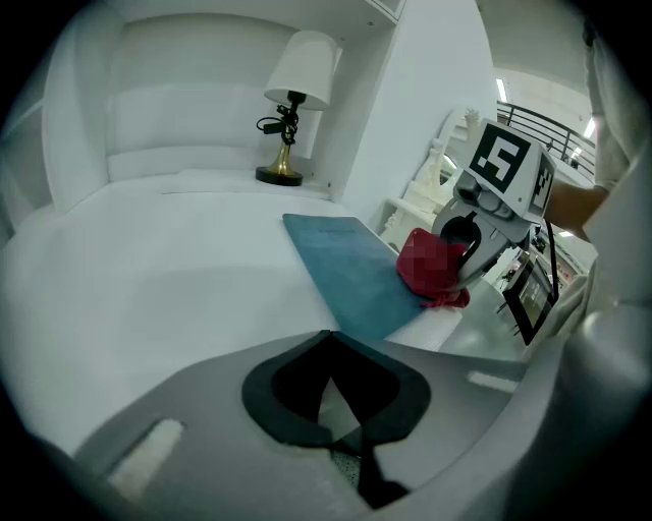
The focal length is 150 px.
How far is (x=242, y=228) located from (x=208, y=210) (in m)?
0.084

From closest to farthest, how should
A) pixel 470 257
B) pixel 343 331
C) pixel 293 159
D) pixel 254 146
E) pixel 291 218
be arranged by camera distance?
pixel 343 331
pixel 470 257
pixel 291 218
pixel 254 146
pixel 293 159

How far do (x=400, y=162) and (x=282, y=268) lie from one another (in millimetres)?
849

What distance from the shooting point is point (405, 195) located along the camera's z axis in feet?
2.728

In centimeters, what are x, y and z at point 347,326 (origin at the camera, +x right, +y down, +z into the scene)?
(1.7, 5.4, 11.4)

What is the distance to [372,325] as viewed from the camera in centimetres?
11.6

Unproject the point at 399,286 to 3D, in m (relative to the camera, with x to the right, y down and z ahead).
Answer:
(0.085, 0.033, 0.168)

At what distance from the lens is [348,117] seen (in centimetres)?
31.1

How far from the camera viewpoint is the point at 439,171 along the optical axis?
715mm

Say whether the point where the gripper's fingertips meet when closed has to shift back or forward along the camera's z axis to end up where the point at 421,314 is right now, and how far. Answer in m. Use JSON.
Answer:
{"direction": "forward", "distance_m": 0.032}

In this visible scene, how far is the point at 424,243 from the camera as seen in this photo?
0.573ft

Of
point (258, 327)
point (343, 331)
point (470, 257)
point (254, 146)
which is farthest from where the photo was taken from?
point (254, 146)

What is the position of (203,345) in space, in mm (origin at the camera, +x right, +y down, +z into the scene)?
(-77, 55, 73)

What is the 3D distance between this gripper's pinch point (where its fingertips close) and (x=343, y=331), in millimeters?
11

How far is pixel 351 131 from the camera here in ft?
1.036

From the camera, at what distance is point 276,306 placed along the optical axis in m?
0.114

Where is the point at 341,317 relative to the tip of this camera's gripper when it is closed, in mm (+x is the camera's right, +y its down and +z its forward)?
(4, -5, 8)

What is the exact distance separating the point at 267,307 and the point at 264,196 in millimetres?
266

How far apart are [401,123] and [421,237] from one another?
0.724 metres

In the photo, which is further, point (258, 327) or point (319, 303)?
point (319, 303)

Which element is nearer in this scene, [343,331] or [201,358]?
[201,358]

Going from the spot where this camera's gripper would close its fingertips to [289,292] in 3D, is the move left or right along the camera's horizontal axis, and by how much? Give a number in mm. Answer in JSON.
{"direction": "left", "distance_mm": 40}

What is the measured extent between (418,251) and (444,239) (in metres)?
0.047

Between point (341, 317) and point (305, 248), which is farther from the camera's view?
point (305, 248)

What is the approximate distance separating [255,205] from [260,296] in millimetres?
202

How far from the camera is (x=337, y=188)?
0.388 m

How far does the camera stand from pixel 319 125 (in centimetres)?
41.8
